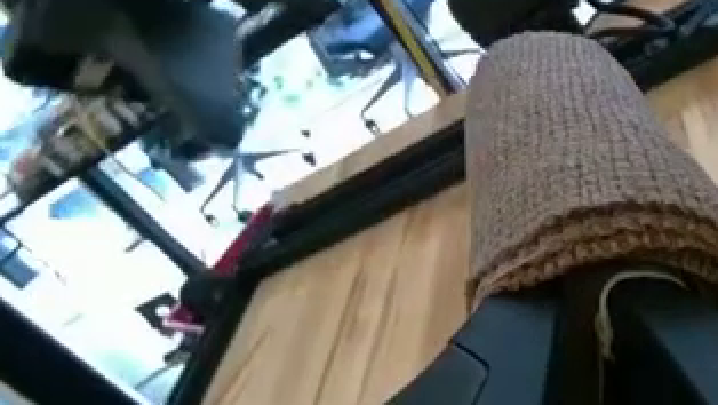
Operator: does the spot at (547, 380) sit closer to the lens than the spot at (152, 250) does
Answer yes or no.
Robot: Yes.
Operator: Given 200 cm, is the spot at (65, 294) nearer the camera than that? Answer yes or no.
Robot: No.
Operator: 4 cm: is the spot at (661, 342) farther than that from the camera? Answer yes or no.
Robot: Yes.
Operator: Which is further off, the spot at (581, 170) or the spot at (620, 60)?
Robot: The spot at (620, 60).
Operator: Please report the distance between the lens and the spot at (154, 37). Give it in cm.
Robot: 23.9 cm.
